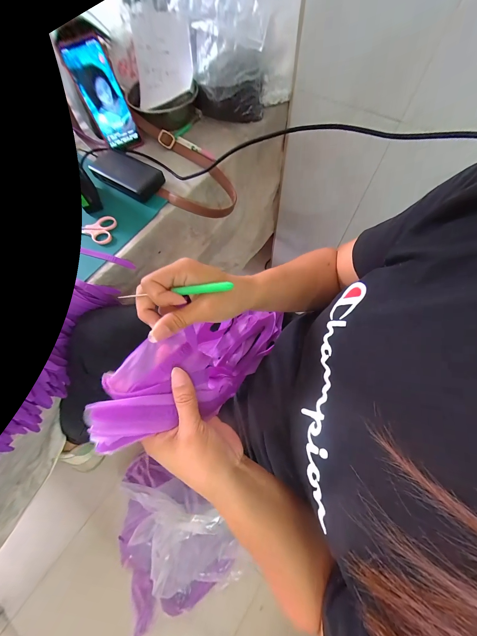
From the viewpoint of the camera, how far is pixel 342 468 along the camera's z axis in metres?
0.19

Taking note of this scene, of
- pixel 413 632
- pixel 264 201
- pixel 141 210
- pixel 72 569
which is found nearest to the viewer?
pixel 413 632

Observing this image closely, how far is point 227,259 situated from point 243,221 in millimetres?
118

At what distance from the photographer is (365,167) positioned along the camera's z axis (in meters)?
0.50

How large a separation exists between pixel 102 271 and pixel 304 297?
342mm

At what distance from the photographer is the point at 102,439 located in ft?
0.68

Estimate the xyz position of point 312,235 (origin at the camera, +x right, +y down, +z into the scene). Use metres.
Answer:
(0.301, -0.334, 0.950)

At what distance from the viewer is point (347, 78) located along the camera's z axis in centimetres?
22.9

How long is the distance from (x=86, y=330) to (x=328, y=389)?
36.8 cm

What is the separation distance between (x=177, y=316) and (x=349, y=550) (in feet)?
0.76

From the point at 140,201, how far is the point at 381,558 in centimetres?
56.6

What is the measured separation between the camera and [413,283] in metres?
0.20

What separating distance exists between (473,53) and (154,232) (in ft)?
1.53

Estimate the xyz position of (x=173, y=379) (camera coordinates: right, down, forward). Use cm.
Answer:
(-6.3, 6.0, 22.8)

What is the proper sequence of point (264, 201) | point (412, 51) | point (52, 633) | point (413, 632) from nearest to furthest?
1. point (413, 632)
2. point (412, 51)
3. point (264, 201)
4. point (52, 633)

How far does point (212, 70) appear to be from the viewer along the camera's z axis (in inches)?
18.38

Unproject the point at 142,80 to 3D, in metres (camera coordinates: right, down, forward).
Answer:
(-0.213, -0.528, 0.520)

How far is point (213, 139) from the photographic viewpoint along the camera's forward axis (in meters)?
0.52

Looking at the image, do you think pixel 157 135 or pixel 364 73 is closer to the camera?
pixel 364 73

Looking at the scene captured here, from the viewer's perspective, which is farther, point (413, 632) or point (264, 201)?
point (264, 201)

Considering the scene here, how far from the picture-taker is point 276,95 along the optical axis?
52.6 cm

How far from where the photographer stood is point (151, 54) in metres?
0.49
